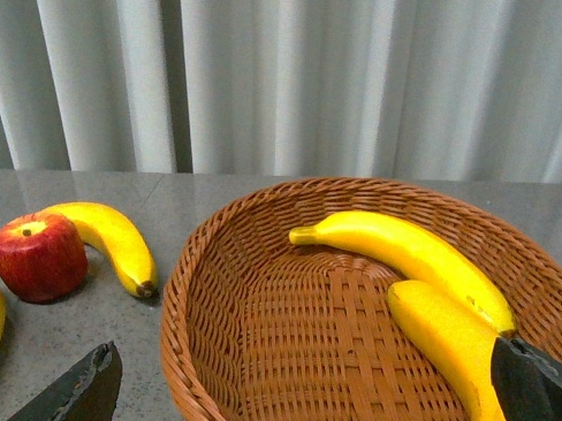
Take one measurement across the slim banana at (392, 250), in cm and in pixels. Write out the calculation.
Physical span ≈ 15.8 cm
Opposite edges: (322, 220), (504, 298)
Apparent span = √((504 - 322)² + (298 - 220)²) = 198 px
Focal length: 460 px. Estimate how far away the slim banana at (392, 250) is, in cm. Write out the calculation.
Depth = focal length · physical span / apparent span = 460 · 15.8 / 198 = 36.7 cm
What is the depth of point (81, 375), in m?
0.09
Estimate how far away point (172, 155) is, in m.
0.63
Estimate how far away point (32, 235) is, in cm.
35.2
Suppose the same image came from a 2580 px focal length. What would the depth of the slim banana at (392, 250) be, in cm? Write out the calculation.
Depth = focal length · physical span / apparent span = 2580 · 15.8 / 198 = 205.9 cm
